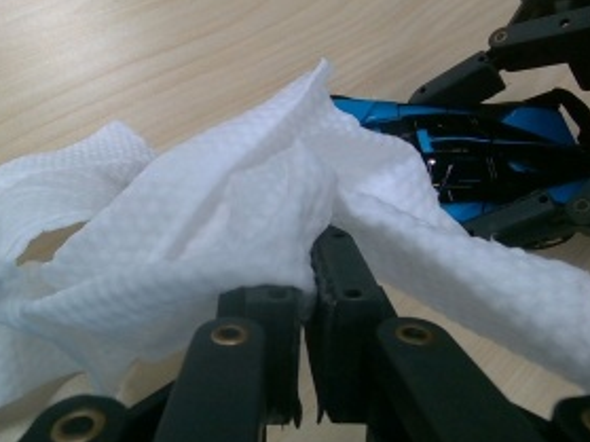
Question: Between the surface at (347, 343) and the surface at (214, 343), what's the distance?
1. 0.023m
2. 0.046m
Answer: 1

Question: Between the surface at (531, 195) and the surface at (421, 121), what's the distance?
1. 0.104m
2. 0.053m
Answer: 2

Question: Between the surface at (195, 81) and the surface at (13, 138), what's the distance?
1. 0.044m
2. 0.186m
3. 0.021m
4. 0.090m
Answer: 4

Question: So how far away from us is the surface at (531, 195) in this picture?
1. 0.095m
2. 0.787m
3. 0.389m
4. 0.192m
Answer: 4

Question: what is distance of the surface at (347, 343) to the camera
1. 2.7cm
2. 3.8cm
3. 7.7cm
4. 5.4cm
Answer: 3

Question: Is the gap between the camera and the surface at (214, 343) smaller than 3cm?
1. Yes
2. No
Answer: 2

